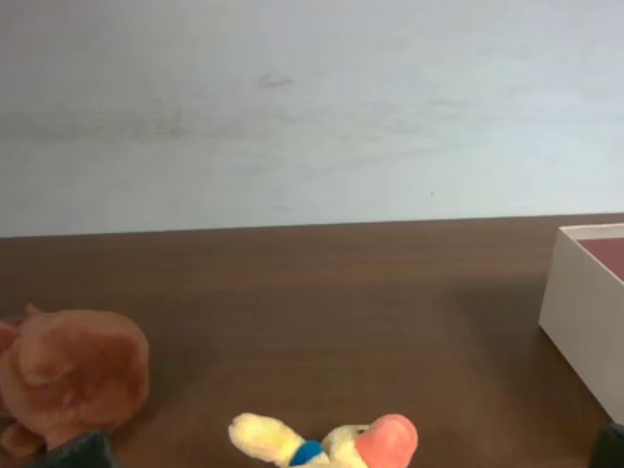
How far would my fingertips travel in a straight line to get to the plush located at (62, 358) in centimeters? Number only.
25.9
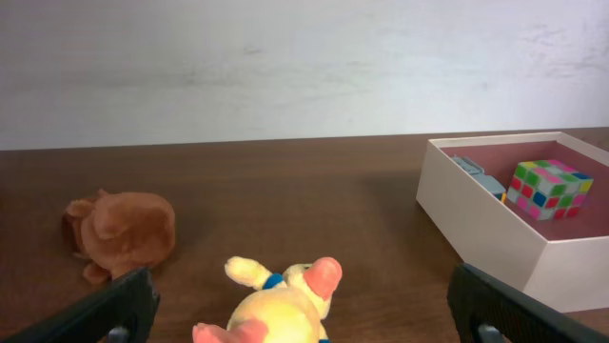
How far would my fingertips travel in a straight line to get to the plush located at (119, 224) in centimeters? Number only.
25.9
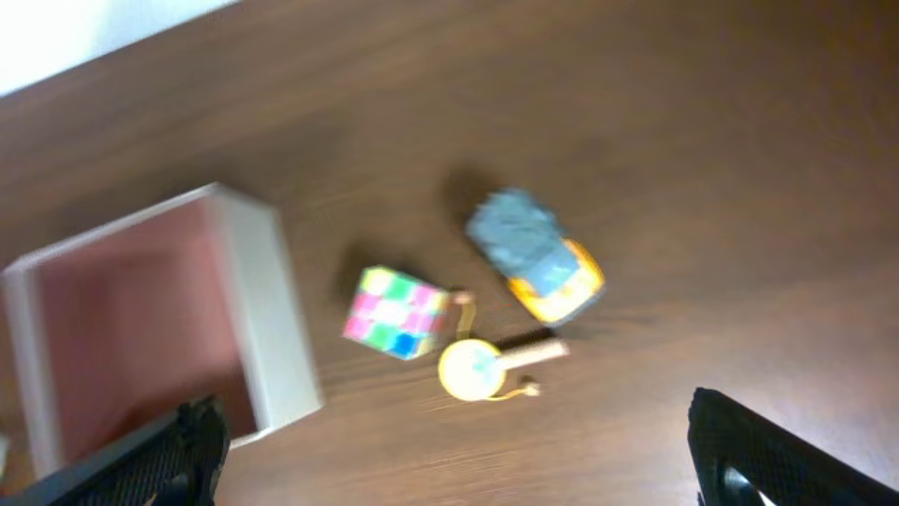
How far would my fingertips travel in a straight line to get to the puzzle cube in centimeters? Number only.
25.2
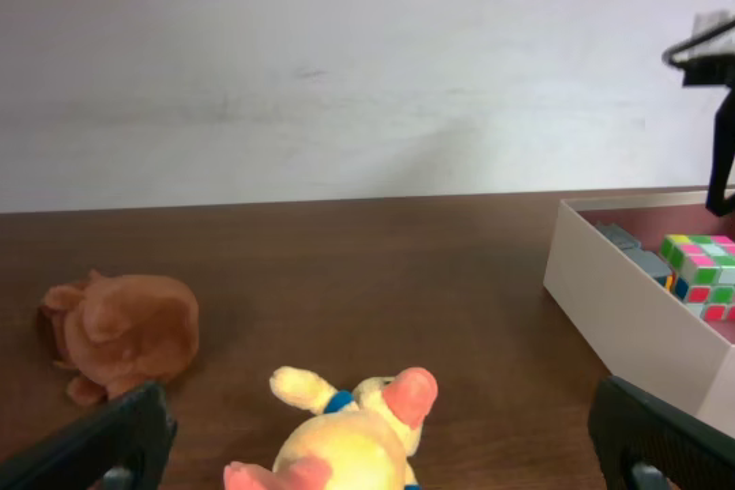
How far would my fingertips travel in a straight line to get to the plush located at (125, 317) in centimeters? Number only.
25.9
